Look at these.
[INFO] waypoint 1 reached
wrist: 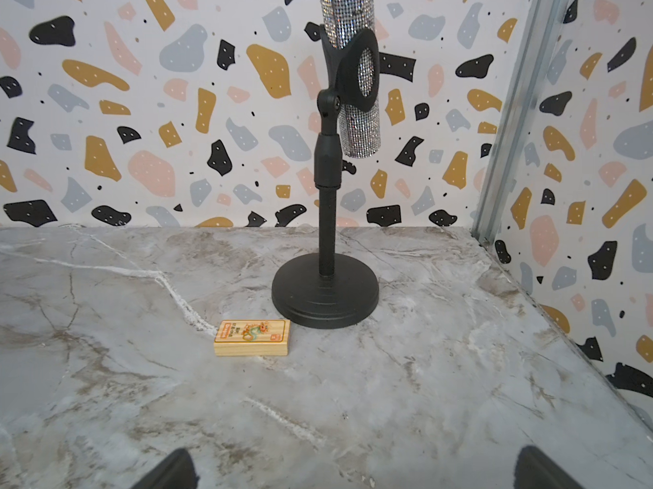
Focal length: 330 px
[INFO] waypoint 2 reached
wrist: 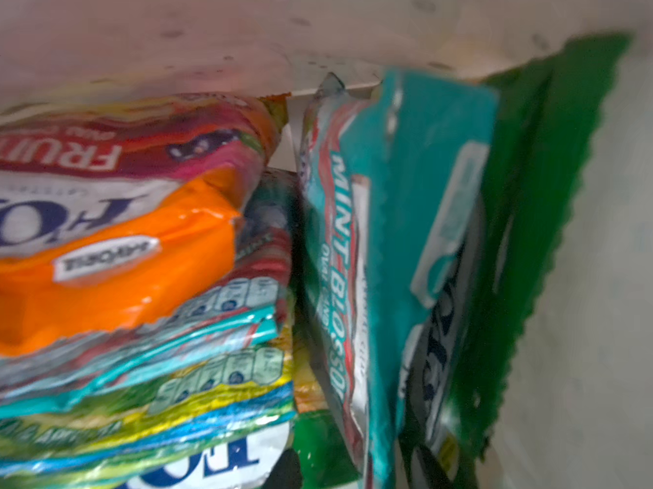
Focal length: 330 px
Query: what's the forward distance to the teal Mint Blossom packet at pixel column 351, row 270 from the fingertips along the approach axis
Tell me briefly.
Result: Roughly 0.9 cm ahead of the tips.
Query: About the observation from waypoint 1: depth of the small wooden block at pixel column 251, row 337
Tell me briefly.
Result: Its depth is about 27.4 cm.
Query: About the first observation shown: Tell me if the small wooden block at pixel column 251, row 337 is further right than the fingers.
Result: No
